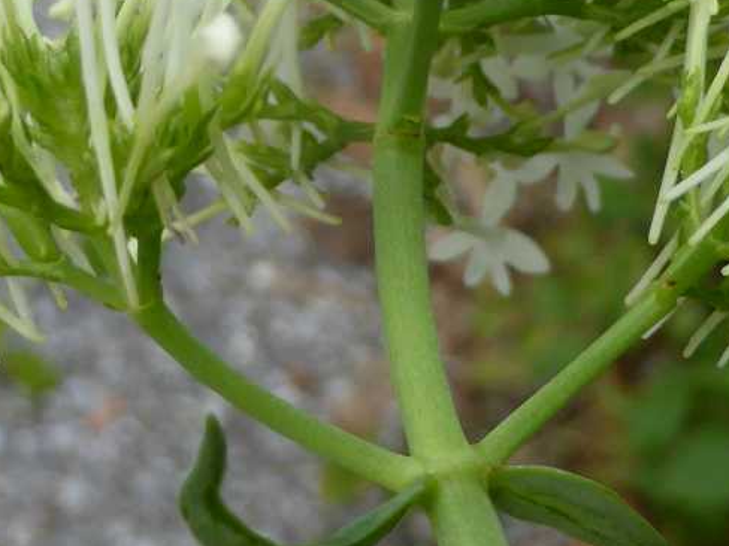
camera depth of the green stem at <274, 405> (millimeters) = 118
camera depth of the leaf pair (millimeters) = 115
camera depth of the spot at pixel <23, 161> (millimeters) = 117
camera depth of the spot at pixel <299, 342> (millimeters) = 330
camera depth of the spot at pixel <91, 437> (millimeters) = 321
